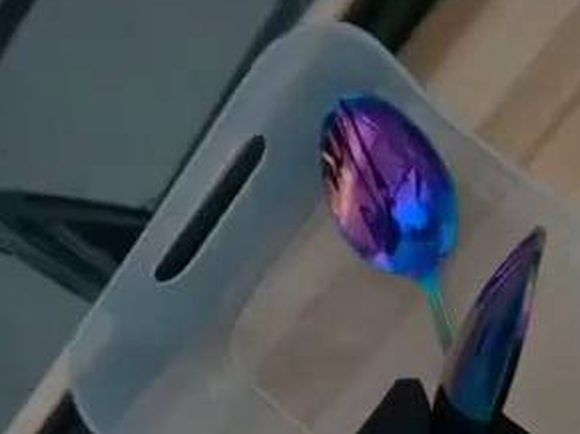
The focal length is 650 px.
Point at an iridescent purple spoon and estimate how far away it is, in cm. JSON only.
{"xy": [389, 188], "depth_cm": 20.4}
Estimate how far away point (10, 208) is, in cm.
24.3
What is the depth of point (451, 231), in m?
0.216
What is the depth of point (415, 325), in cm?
24.7
